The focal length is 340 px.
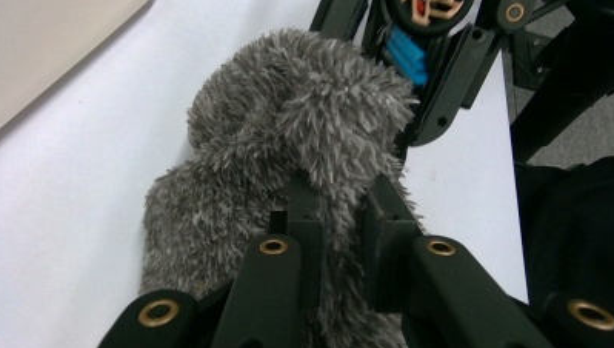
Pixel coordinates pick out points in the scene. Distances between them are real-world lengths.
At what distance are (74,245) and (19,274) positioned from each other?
0.083 ft

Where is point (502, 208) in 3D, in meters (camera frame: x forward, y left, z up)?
(0.207, -0.121, -0.022)

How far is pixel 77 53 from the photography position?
19.9 centimetres

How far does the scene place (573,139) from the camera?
108.2 centimetres

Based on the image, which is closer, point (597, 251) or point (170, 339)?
point (170, 339)

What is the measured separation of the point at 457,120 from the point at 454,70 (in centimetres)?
13.7

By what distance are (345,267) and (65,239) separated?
0.156 meters

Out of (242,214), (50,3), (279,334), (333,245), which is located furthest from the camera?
(50,3)

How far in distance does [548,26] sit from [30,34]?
1597 millimetres

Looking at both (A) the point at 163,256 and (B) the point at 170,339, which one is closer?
(B) the point at 170,339

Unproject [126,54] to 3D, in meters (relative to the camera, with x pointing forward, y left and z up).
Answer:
(0.220, 0.120, 0.079)

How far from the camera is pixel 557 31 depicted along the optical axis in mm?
1250

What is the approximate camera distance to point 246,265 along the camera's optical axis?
6.6cm

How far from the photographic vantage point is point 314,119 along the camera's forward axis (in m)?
0.092

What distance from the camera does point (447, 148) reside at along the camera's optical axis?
0.220 m

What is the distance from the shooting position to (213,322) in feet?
0.213

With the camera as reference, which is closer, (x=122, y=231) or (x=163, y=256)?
(x=163, y=256)

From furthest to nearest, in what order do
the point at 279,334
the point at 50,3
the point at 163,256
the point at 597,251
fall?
the point at 597,251, the point at 50,3, the point at 163,256, the point at 279,334

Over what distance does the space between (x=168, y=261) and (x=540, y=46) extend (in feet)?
4.807

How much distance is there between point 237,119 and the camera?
12.6cm

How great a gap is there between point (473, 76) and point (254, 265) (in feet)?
0.308

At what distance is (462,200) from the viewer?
0.675ft

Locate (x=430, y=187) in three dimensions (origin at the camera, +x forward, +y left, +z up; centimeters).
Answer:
(20.7, -7.6, -0.8)
